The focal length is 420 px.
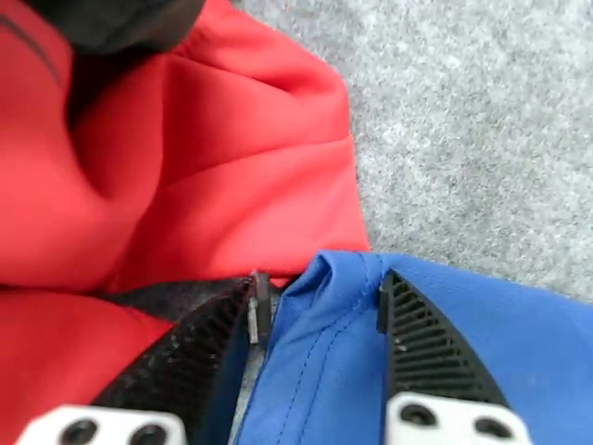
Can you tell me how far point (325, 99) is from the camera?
11.8 centimetres

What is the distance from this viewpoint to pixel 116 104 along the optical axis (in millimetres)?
99

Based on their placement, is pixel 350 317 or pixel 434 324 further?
pixel 350 317

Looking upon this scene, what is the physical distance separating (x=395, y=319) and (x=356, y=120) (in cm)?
6.5

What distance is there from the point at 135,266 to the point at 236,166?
0.126ft

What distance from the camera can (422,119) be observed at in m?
0.139

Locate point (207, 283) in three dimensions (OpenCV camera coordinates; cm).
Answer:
(-2.5, 2.1, 13.4)

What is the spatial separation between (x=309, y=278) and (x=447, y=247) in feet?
0.180

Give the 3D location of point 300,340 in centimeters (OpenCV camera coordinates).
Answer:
(0.4, 3.7, 12.5)

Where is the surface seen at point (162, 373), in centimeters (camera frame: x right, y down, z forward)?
(-2.5, 3.2, 8.6)

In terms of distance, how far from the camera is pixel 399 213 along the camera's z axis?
0.140 m

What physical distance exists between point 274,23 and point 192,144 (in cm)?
4.9

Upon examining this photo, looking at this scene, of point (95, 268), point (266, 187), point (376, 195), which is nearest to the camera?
point (95, 268)

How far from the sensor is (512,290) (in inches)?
4.90

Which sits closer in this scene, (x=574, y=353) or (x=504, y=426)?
(x=504, y=426)

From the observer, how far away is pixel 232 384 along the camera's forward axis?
0.100 metres

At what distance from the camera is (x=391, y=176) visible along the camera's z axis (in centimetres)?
13.9

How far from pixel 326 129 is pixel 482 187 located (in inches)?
2.46

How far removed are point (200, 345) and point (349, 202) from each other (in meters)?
0.060

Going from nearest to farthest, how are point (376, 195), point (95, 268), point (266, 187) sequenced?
point (95, 268) < point (266, 187) < point (376, 195)

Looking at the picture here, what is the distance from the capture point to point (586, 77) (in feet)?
0.471

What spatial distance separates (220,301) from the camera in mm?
110
